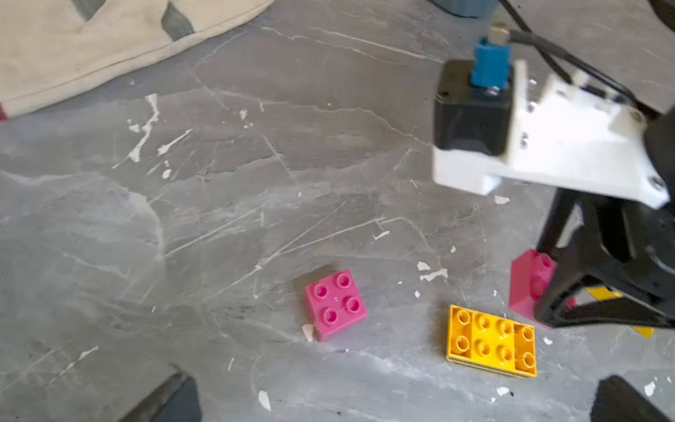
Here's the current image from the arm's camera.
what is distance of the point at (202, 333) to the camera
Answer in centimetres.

26.8 cm.

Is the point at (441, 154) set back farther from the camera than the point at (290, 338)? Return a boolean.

False

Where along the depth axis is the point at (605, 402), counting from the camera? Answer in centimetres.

8.8 cm.

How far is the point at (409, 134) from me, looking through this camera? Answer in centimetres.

36.2 cm.

